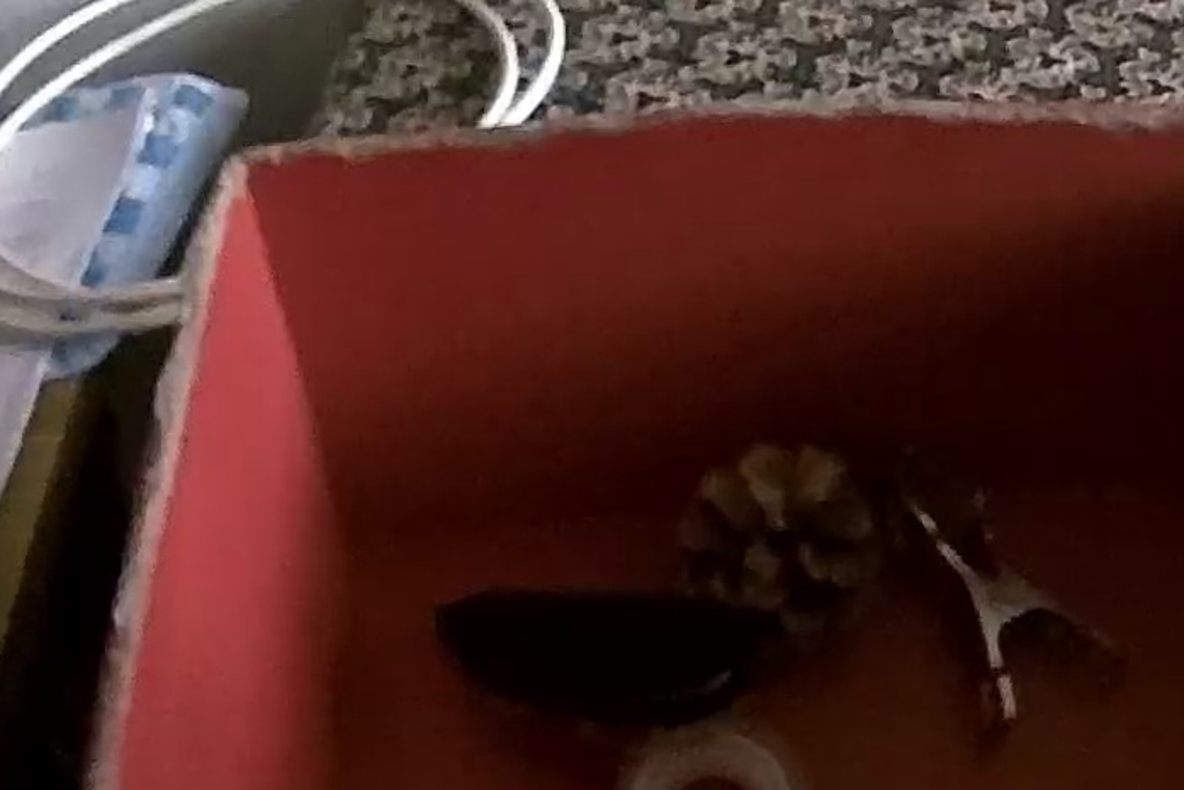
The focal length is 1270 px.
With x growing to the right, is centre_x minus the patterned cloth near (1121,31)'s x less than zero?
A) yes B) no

A)

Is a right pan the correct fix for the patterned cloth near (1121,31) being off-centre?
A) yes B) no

A)

